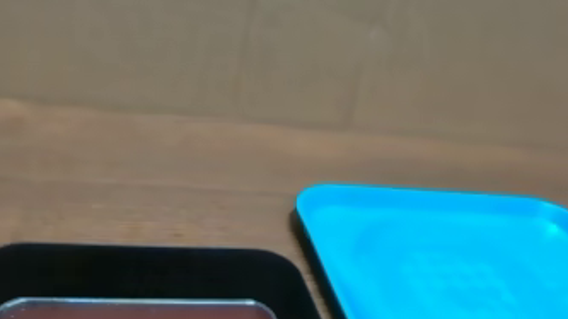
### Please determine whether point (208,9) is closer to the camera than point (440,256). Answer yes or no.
no

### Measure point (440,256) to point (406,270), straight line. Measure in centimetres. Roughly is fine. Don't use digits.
five centimetres

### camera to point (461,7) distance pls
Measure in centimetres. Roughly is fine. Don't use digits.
sixty-six centimetres

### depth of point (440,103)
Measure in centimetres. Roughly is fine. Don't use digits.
seventy-one centimetres

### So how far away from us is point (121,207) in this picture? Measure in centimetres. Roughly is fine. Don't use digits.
forty-three centimetres

